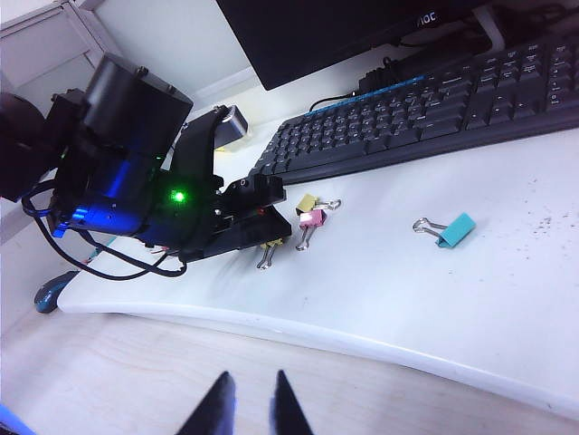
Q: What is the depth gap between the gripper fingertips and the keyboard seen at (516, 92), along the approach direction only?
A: 312 mm
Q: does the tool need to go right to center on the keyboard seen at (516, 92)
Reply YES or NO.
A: YES
